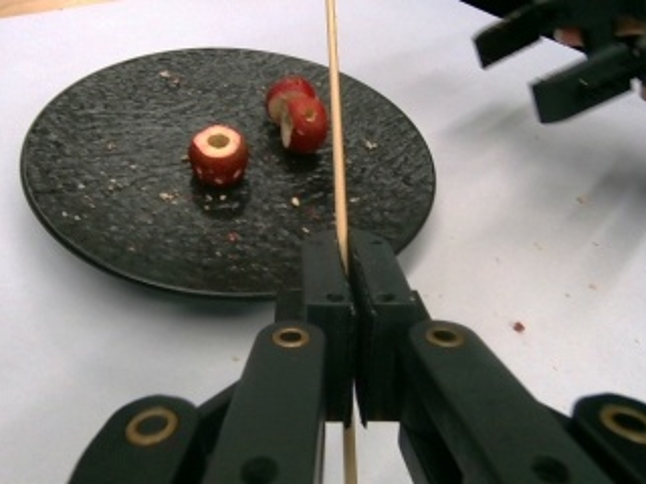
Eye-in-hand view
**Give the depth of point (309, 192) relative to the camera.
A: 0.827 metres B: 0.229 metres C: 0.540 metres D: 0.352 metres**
B

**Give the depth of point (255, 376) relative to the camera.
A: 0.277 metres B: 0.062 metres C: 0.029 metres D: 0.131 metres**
B

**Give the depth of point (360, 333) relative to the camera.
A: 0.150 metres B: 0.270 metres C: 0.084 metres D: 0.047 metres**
C

